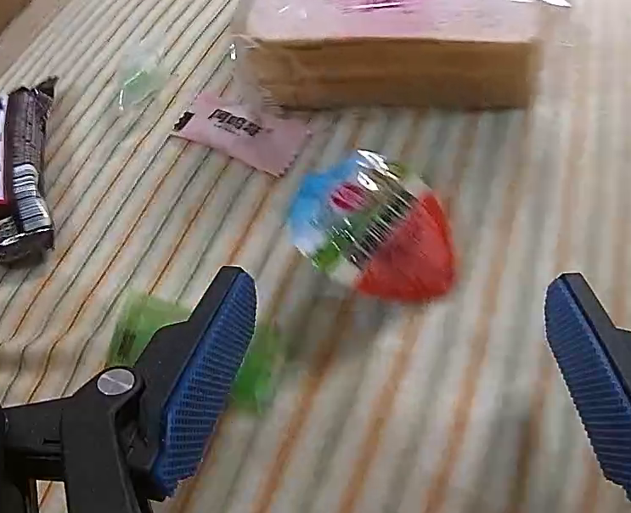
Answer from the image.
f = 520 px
From where this photo was taken, how far away is the brown chocolate bar @ (7, 170) in centimetres? -> 16.4 centimetres.
Check whether the distance from the camera to the bagged sandwich @ (402, 23) is below 20 centimetres. Reply YES or NO. -> YES.
In terms of depth, which comes first from the camera: the pink sachet @ (241, 129) or the surface at (143, 384)? -> The surface at (143, 384).
For this image, determine the depth of the red-and-blue jelly cup @ (377, 230). Report lengths in centimetres. -> 13.7 centimetres.
From where the camera stands, is the surface at (418, 86) or the surface at (397, 197) closer? -> The surface at (397, 197).
